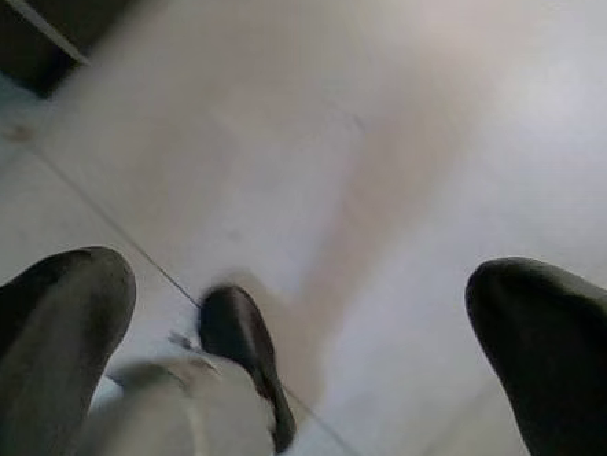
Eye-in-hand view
<question>So which is further, pixel (331, 221) or pixel (543, 330)?</question>
<answer>Pixel (331, 221) is the farther one.</answer>
<question>What's the camera depth reading for pixel (317, 294)? (in centimetres)</question>
<answer>That's 61.8 cm.</answer>
<question>From where this photo was taken, how far away is pixel (223, 225)? (in centimetres)</question>
<answer>The depth is 61.6 cm.</answer>
